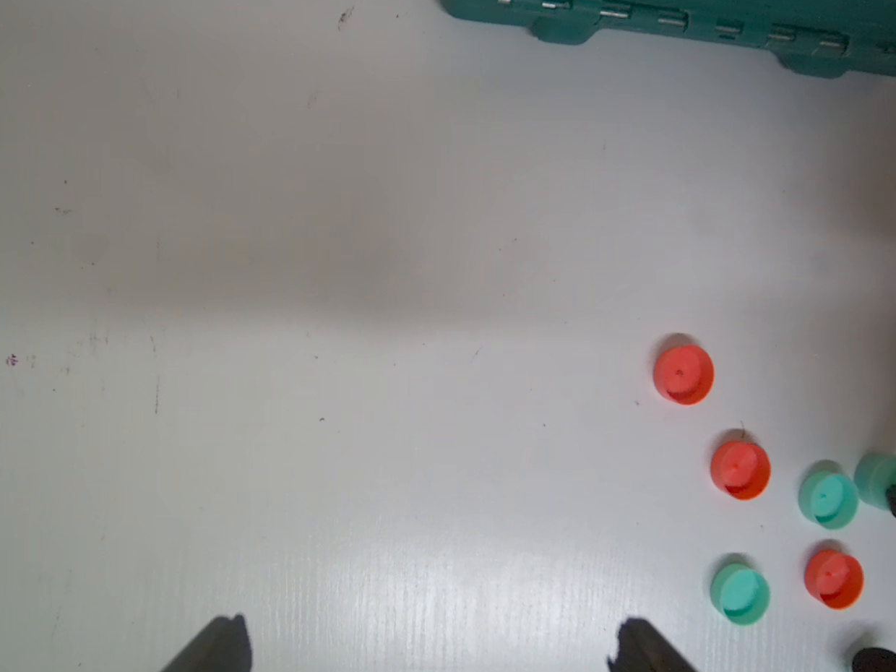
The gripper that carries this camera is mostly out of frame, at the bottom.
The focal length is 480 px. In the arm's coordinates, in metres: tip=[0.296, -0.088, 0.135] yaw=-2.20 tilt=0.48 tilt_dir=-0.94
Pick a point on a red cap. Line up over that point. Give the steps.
Red cap: at (681, 365)
Going straight down, the gripper lands at: (388, 485)
Offset right in the picture ≈ 0.139 m
Offset up in the picture ≈ 0.050 m
Picture right, in the arm's axes = (cos(yaw), sin(yaw)) = (cos(-2.20), sin(-2.20)) = (-0.589, -0.808)
Picture up, in the arm's axes = (-sin(yaw), cos(yaw)) = (0.808, -0.589)
Move = offset right × picture right + offset up × picture up = 0.139 × (-0.589, -0.808) + 0.050 × (0.808, -0.589) = (-0.041, -0.142) m
Target = tip + move = (0.296, -0.088) + (-0.041, -0.142) = (0.255, -0.230) m
Distance to move = √((-0.041)² + (-0.142)²) = 0.148 m
Lined up before moving (within 0.02 m)? 0.148 ≥ 0.02, so no
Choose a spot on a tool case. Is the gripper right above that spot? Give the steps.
Tool case: at (869, 4)
Going straight down, the gripper lands at: (388, 485)
Offset right in the picture ≈ 0.185 m
Offset up in the picture ≈ 0.183 m
Picture right, in the arm's axes = (cos(yaw), sin(yaw)) = (cos(-2.20), sin(-2.20)) = (-0.589, -0.808)
Picture up, in the arm's axes = (-sin(yaw), cos(yaw)) = (0.808, -0.589)
Move = offset right × picture right + offset up × picture up = 0.185 × (-0.589, -0.808) + 0.183 × (0.808, -0.589) = (0.039, -0.257) m
Target = tip + move = (0.296, -0.088) + (0.039, -0.257) = (0.335, -0.345) m
Distance to move = √(0.039² + (-0.257)²) = 0.260 m
Lined up (within 0.02 m)? 0.260 ≥ 0.02, so no
